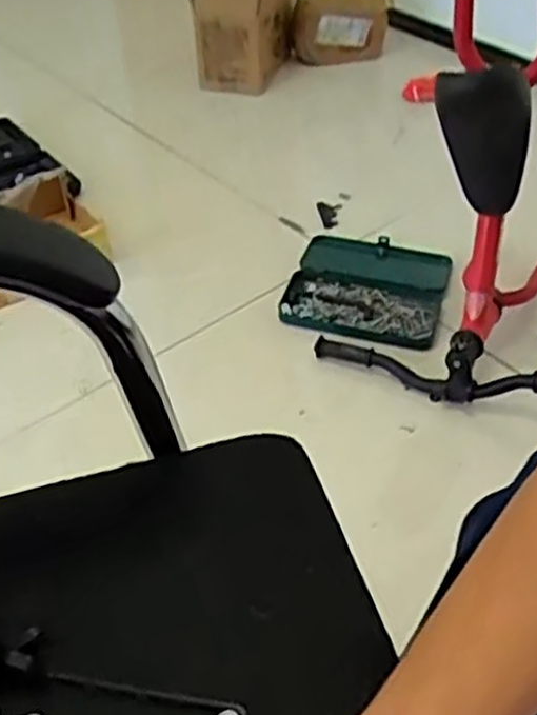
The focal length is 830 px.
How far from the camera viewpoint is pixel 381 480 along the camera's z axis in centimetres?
108.6

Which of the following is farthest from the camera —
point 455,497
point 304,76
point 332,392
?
point 304,76

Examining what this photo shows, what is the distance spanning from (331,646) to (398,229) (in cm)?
106.9

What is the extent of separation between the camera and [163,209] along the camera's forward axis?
160.3 centimetres

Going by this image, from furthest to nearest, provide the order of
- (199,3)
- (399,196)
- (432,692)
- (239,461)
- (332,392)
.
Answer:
(199,3) → (399,196) → (332,392) → (239,461) → (432,692)

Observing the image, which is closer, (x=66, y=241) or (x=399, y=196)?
(x=66, y=241)

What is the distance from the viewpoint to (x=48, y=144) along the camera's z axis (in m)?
1.590

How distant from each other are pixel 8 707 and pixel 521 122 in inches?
34.33

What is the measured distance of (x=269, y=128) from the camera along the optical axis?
1.787 meters

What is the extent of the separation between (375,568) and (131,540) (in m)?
0.562

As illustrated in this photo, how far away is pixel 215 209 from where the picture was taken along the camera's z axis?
1705 mm

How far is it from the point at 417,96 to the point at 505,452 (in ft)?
3.019

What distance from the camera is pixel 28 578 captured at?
489 mm

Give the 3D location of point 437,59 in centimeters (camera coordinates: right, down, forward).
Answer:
(38.4, -67.8, 189.0)

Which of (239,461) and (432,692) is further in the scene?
(239,461)

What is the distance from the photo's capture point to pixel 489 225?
113.5 cm

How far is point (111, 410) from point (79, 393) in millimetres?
96

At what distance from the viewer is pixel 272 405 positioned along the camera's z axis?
1164mm

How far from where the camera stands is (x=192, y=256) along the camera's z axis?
1651mm

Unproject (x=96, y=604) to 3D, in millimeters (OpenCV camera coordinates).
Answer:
(-98, 141, 471)

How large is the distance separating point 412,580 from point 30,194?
87.1 cm

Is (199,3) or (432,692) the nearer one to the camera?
(432,692)

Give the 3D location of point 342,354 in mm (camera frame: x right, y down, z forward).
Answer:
(109, -5, 1224)
